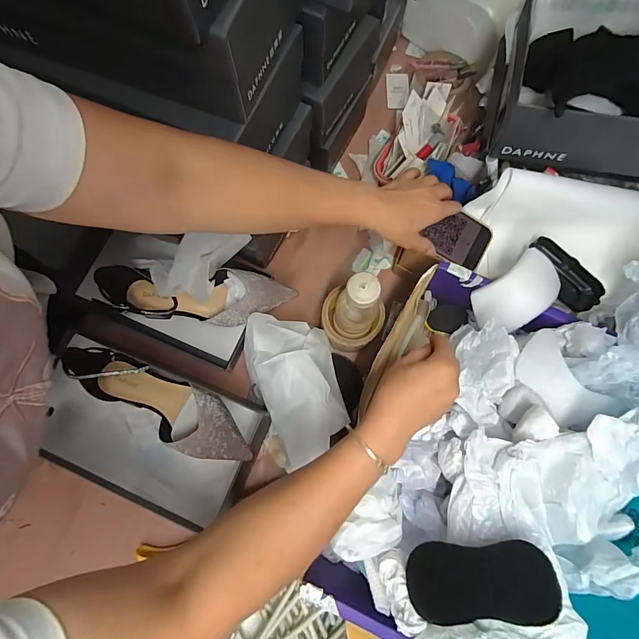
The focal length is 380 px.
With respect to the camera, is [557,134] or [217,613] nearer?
[217,613]

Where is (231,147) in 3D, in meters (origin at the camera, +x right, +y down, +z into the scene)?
(-0.077, -0.151, 0.332)

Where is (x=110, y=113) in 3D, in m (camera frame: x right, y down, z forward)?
(-0.148, -0.146, 0.267)

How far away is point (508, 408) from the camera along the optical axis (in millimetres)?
451

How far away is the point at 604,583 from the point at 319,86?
61.1 centimetres

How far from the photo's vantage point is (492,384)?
421mm

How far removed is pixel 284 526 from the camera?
30.8 cm

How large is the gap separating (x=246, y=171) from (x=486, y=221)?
0.351 m

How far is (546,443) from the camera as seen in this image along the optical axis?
39.9 cm

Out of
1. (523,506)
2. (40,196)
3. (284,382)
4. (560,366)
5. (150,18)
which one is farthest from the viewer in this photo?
(284,382)

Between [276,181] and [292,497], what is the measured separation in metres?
0.281

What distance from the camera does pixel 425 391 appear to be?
1.163ft

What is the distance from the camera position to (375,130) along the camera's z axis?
27.06 inches

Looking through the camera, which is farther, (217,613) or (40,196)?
(217,613)

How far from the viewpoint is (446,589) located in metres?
0.342

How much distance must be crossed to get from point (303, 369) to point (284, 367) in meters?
0.025

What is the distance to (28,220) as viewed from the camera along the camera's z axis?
23.07 inches

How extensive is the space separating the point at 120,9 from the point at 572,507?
0.572 m

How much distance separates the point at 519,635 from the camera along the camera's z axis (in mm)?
345

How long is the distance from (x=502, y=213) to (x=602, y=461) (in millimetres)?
317

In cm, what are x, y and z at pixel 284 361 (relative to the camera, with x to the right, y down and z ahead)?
(-4.5, 5.4, 49.4)

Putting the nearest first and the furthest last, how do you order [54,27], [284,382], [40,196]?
1. [40,196]
2. [54,27]
3. [284,382]

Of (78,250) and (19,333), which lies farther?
(78,250)
